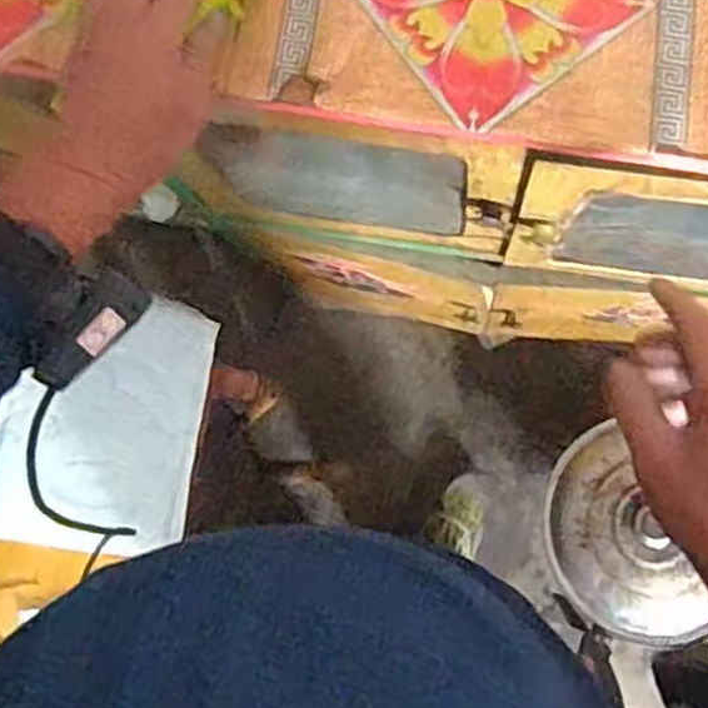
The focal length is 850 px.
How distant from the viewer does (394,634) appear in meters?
0.47

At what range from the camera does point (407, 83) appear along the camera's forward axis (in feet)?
1.70

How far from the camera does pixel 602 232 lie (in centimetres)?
78.2

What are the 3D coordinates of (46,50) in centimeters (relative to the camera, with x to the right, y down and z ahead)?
(-19.6, -19.9, 55.1)

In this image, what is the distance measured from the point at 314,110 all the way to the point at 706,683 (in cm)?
39.2

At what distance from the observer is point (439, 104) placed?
51.7 centimetres

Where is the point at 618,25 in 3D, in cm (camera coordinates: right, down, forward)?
(16.9, -20.9, 50.7)

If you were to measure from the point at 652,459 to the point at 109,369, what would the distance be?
2.488 ft

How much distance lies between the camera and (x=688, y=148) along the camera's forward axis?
497mm

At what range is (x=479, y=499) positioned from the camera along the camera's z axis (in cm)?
140.7

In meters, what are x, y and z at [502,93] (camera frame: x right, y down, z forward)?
(0.095, -0.166, 0.514)

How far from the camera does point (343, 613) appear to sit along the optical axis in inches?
18.56

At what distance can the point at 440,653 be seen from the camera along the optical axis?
18.56 inches

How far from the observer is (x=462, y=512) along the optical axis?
1.41m

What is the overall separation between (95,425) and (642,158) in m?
0.75

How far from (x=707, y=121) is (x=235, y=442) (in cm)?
101.1
